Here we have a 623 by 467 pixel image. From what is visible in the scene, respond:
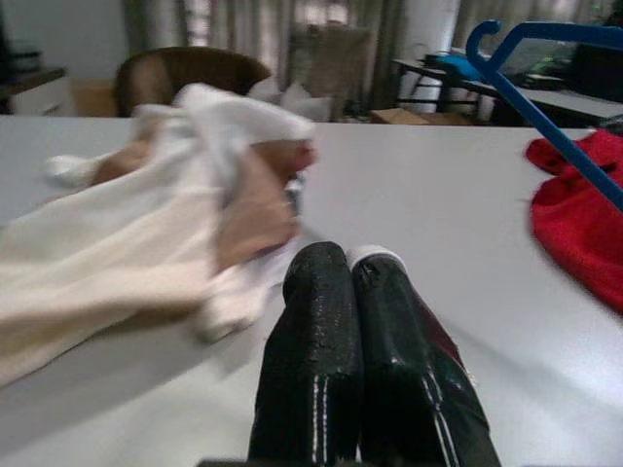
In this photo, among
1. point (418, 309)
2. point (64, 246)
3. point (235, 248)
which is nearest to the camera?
point (418, 309)

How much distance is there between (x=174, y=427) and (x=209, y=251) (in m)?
0.107

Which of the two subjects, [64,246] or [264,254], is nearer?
[64,246]

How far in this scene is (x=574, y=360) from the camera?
0.827 feet

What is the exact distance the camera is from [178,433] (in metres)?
0.190

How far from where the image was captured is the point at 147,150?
0.294 m

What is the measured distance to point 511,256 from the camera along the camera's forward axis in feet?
1.186

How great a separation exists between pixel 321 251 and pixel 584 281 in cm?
32.6

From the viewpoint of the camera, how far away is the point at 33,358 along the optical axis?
204mm

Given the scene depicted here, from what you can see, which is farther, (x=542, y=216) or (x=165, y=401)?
(x=542, y=216)

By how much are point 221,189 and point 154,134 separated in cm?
6.9

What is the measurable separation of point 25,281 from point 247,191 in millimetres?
145

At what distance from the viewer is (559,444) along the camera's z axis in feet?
0.653

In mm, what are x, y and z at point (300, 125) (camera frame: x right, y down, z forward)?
(-13, -94, 337)

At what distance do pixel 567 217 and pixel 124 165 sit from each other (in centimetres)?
41.3

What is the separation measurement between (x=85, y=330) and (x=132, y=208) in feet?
0.265

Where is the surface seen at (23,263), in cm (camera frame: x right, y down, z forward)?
(-16.1, 1.5, 21.9)

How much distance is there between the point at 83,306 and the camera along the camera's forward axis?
0.641 feet

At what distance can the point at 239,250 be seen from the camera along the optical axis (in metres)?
0.276

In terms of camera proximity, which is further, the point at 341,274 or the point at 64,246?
the point at 64,246

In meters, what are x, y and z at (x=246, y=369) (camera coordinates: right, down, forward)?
(-0.039, 0.076, 0.226)

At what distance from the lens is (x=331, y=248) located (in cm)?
9.2

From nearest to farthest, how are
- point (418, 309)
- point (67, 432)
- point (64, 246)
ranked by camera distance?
point (418, 309), point (67, 432), point (64, 246)
